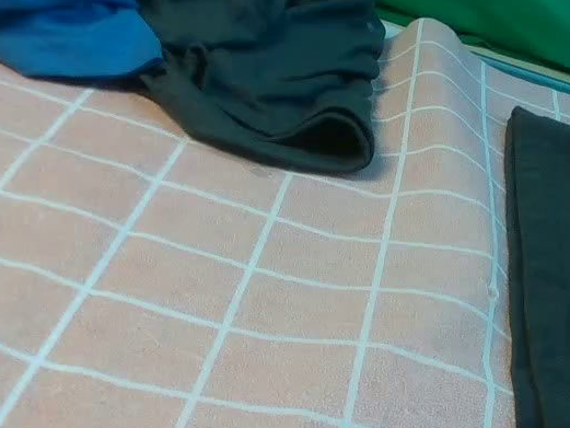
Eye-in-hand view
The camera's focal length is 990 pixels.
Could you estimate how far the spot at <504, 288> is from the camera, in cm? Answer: I'd estimate 40.2 centimeters.
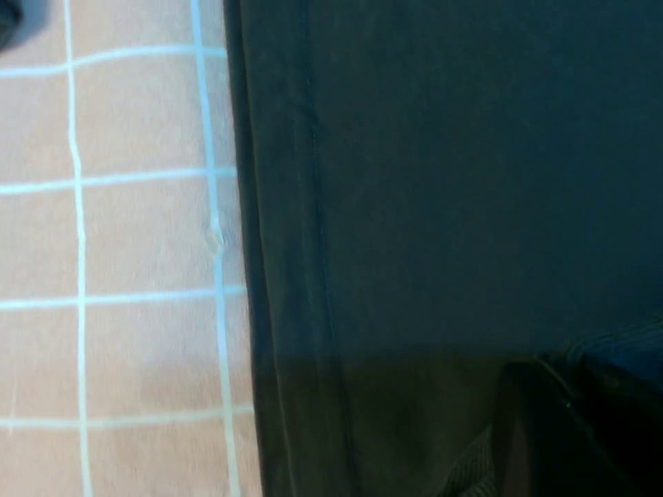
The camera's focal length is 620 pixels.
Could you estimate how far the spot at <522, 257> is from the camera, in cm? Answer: I'd estimate 20.1 centimeters.
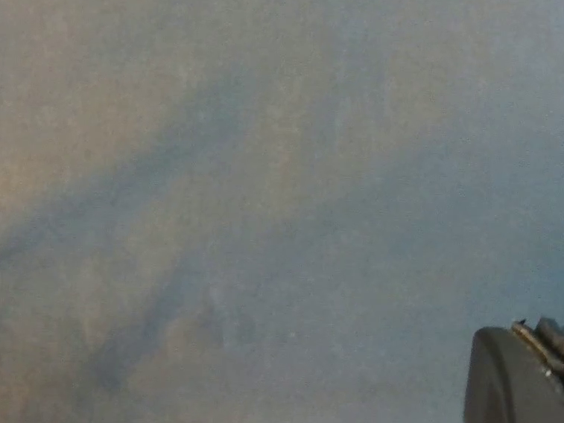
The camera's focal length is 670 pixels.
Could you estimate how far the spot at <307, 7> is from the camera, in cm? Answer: I'd estimate 21.5 centimeters.
